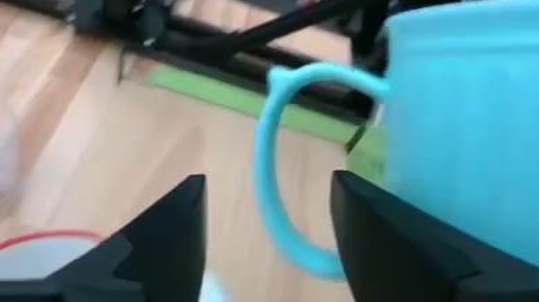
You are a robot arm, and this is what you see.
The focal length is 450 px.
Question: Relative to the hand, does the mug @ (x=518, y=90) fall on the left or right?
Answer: Right, I think.

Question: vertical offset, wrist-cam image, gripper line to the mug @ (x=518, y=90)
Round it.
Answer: Approximately 3 cm up.

